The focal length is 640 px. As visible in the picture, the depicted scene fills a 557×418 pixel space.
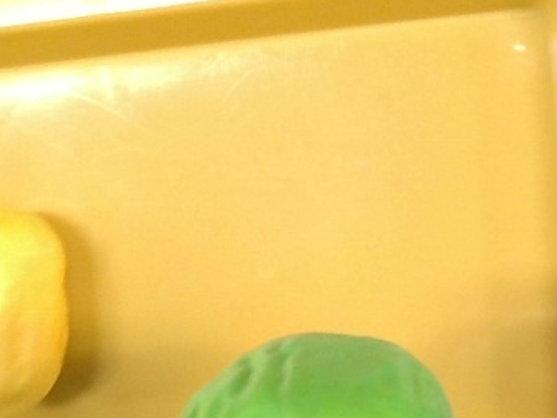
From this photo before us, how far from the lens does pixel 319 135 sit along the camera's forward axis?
29.7 centimetres

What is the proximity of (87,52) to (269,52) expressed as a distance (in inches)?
3.20

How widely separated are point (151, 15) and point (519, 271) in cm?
19.8

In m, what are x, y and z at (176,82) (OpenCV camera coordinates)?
(-0.046, -0.057, 0.302)

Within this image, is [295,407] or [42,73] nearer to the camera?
[295,407]

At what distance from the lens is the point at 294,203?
0.300 metres

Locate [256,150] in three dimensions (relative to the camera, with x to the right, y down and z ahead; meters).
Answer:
(-0.010, -0.027, 0.301)

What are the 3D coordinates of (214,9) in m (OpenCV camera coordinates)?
(-0.026, -0.083, 0.276)

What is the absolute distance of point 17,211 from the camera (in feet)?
1.032

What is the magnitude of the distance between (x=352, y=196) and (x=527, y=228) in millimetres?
83

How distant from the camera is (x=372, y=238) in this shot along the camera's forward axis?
297 millimetres

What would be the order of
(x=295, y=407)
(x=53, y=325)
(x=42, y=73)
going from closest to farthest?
(x=295, y=407)
(x=53, y=325)
(x=42, y=73)

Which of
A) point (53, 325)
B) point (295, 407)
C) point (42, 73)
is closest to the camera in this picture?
point (295, 407)

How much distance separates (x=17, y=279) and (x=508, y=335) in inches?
8.57

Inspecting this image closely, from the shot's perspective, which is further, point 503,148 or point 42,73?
point 42,73

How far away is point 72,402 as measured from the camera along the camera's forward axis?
32.0cm

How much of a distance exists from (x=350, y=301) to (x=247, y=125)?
9.5cm

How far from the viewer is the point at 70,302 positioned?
0.316 metres

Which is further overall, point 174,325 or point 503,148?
point 174,325

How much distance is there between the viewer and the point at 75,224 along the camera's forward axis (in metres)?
0.312

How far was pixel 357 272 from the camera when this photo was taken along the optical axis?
0.982 feet

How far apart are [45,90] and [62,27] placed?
3.8 centimetres

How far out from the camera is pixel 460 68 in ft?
0.942
